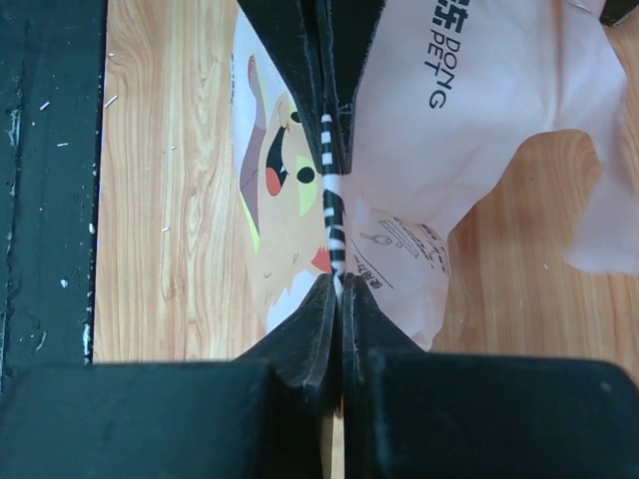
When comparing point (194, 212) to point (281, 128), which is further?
point (194, 212)

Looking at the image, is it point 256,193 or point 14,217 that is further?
point 14,217

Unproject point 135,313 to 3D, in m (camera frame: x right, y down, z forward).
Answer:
(-0.130, 0.053, 0.309)

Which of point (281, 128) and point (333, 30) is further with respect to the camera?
point (281, 128)

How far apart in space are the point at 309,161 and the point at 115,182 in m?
0.216

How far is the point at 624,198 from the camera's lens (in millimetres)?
272

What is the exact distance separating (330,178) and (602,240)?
0.764 feet

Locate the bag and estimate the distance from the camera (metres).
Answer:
(477, 100), 0.170 metres

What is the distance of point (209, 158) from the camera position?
0.316 metres

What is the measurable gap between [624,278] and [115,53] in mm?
402

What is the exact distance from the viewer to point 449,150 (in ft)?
0.569

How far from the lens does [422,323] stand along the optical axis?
162 millimetres

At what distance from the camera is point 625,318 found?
10.36 inches

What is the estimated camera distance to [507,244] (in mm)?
279

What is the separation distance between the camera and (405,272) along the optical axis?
16.4cm

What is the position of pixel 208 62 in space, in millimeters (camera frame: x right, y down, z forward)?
(-84, -135, 327)

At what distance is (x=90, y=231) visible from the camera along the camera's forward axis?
32.1 centimetres

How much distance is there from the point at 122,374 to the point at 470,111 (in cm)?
16.9
